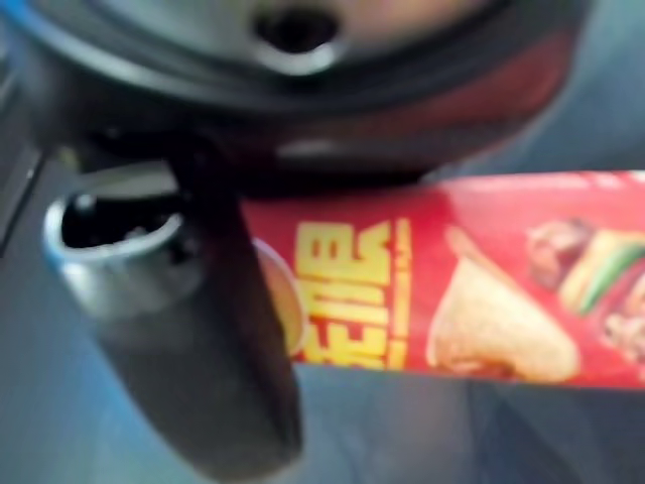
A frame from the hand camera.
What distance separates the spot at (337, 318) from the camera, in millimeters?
Approximately 79 mm.

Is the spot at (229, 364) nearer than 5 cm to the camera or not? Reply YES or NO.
NO.

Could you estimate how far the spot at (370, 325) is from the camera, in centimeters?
Approximately 7.8 cm.

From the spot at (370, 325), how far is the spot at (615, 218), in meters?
Approximately 0.063 m.

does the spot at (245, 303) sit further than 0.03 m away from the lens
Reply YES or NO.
YES.

